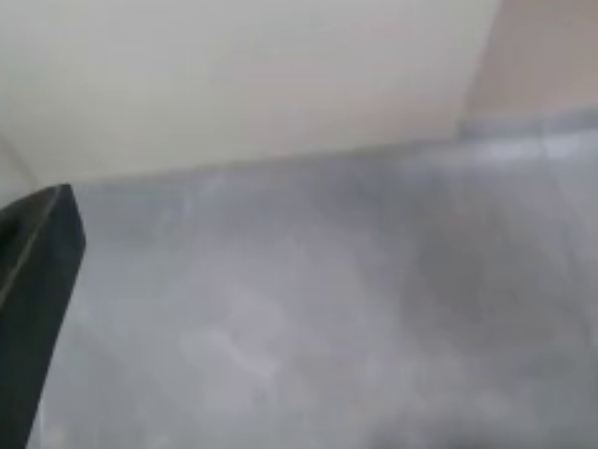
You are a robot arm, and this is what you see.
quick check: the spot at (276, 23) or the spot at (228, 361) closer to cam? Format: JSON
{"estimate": "spot at (276, 23)"}
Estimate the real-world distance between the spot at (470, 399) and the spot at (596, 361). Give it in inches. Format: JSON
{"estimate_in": 5.5}
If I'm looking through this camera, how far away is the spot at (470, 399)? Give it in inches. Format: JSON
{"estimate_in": 32.6}
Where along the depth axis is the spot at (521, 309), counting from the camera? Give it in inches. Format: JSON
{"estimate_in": 33.8}
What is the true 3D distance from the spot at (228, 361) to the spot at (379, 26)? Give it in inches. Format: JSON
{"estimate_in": 15.2}
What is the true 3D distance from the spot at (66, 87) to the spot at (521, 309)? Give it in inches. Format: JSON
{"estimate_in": 19.8}
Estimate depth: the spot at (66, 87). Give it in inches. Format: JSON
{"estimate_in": 25.6}
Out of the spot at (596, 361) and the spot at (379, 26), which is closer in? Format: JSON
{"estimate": "spot at (379, 26)"}
